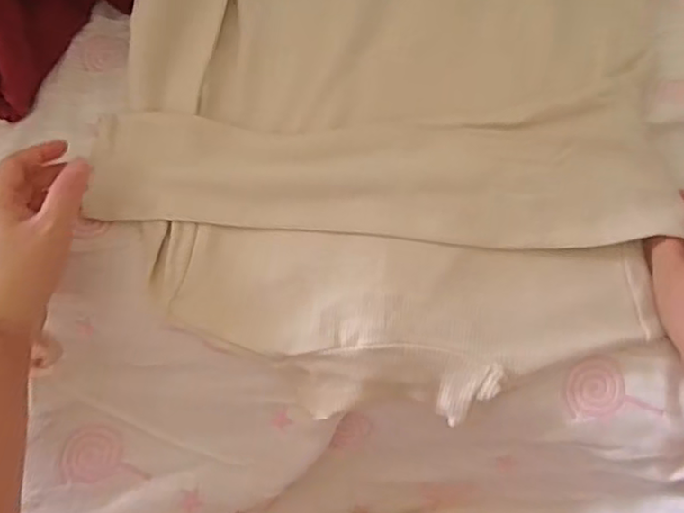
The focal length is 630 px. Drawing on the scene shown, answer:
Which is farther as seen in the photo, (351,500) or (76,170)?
(351,500)

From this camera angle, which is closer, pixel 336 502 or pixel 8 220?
pixel 8 220

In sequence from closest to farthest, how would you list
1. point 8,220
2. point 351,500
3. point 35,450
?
1. point 8,220
2. point 35,450
3. point 351,500

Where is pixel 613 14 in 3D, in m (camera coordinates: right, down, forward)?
(0.217, -0.193, 0.479)

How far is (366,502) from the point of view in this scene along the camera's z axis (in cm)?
50.0

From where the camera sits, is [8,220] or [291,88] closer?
[8,220]

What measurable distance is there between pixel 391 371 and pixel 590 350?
130 mm

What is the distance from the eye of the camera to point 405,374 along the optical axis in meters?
0.427

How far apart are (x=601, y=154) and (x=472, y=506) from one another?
0.280 metres

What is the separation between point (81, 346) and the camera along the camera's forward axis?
18.33 inches

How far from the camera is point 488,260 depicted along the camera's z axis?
439 mm

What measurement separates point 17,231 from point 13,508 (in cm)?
15.6

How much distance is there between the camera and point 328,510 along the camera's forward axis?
479 millimetres

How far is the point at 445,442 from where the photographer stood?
0.466 metres

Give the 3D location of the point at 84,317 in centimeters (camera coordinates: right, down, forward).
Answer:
(-18.3, 4.1, 46.6)

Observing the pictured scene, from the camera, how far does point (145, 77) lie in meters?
0.482

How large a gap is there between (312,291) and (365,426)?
10.3 centimetres

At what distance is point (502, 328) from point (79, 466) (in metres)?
0.297

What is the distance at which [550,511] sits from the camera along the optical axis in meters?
0.475

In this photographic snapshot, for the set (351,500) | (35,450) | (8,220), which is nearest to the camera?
(8,220)

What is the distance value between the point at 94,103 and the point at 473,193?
0.316 meters

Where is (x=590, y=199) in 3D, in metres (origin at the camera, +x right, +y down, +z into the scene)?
(0.175, -0.041, 0.437)

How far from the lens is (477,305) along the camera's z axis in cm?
43.2
